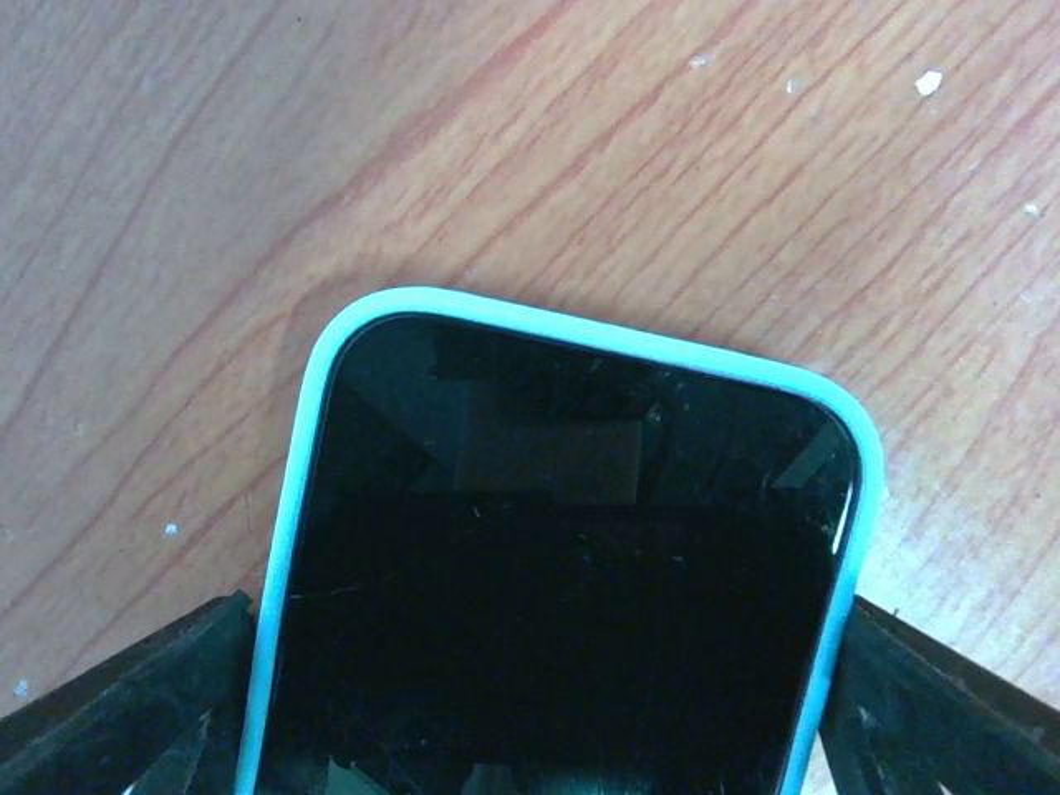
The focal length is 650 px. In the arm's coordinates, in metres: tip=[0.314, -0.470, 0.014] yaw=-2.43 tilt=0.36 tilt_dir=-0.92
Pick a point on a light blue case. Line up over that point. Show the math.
Light blue case: at (494, 313)
Going straight down, the gripper lands at: (533, 636)
Error right in the image ≈ -0.006 m
Error up in the image ≈ 0.047 m
Image right, in the arm's axes = (cos(yaw), sin(yaw)) = (cos(-2.43), sin(-2.43)) = (-0.757, -0.653)
Image up, in the arm's axes = (-sin(yaw), cos(yaw)) = (0.653, -0.757)
Move = error right × image right + error up × image up = -0.006 × (-0.757, -0.653) + 0.047 × (0.653, -0.757) = (0.035, -0.032) m
Goal = tip + move = (0.314, -0.470) + (0.035, -0.032) = (0.349, -0.502) m
Length of the move = √(0.035² + (-0.032)²) = 0.047 m
Lined up to begin with (within 0.02 m)? 0.047 ≥ 0.02, so no
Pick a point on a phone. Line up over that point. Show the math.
Phone: at (572, 539)
Going straight down, the gripper lands at: (533, 636)
Error right in the image ≈ 0.005 m
Error up in the image ≈ 0.017 m
Image right, in the arm's axes = (cos(yaw), sin(yaw)) = (cos(-2.43), sin(-2.43)) = (-0.757, -0.653)
Image up, in the arm's axes = (-sin(yaw), cos(yaw)) = (0.653, -0.757)
Move = error right × image right + error up × image up = 0.005 × (-0.757, -0.653) + 0.017 × (0.653, -0.757) = (0.007, -0.016) m
Goal = tip + move = (0.314, -0.470) + (0.007, -0.016) = (0.321, -0.486) m
Length of the move = √(0.007² + (-0.016)²) = 0.017 m
Lined up to begin with (within 0.02 m)? 0.017 < 0.02, so yes
